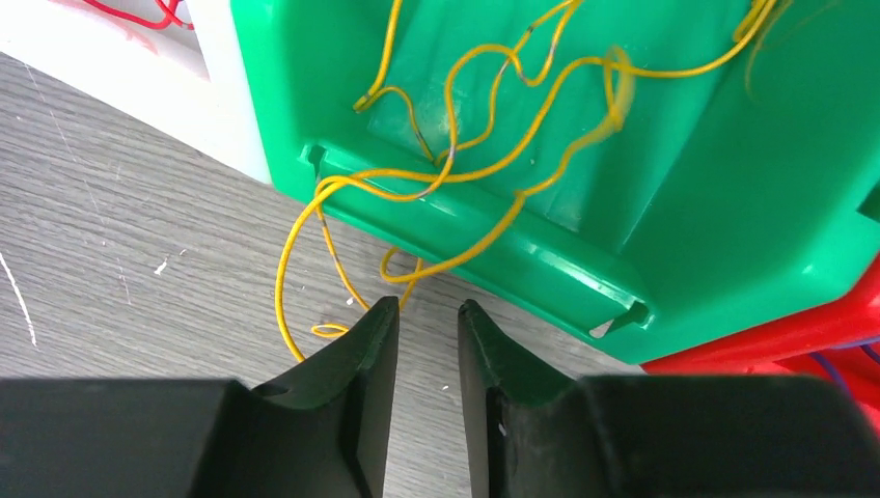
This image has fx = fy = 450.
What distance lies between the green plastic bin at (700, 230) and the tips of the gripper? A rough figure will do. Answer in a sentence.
I'd put it at 8 cm.
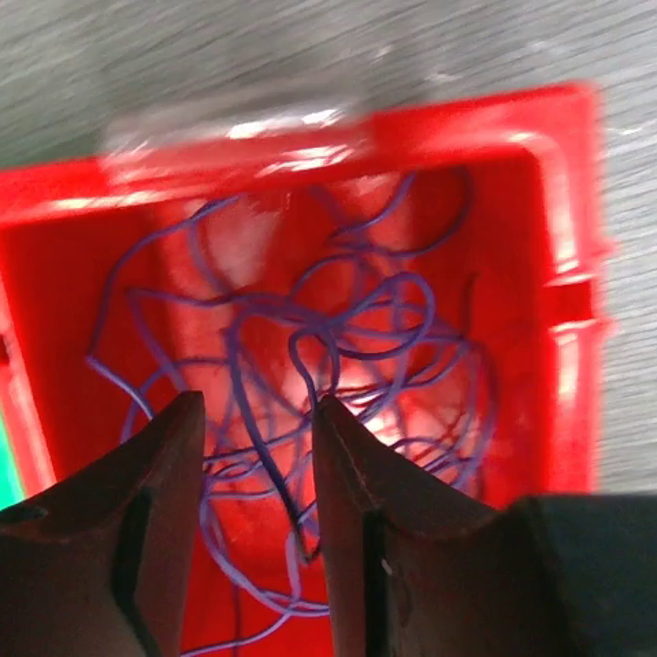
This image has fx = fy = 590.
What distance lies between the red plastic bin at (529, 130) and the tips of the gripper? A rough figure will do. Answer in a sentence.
I'd put it at 9 cm.
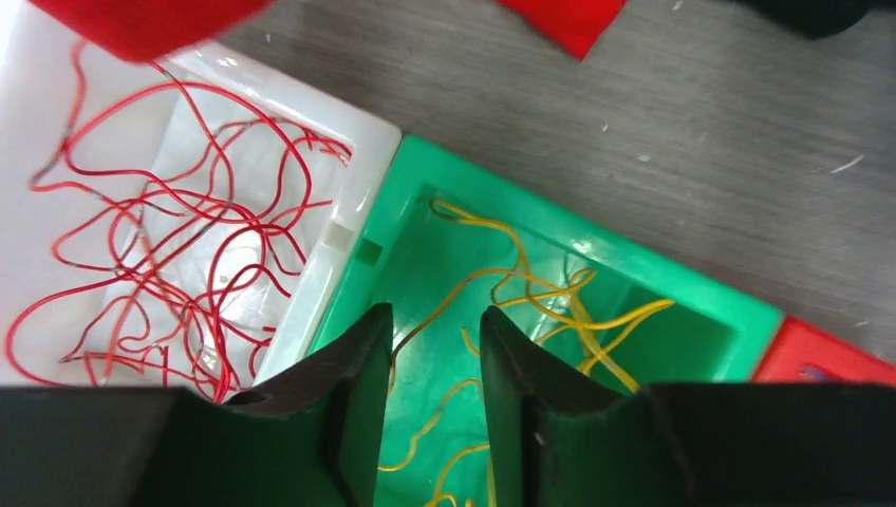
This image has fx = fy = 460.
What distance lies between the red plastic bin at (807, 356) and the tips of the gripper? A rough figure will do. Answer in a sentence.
I'd put it at 11 cm.
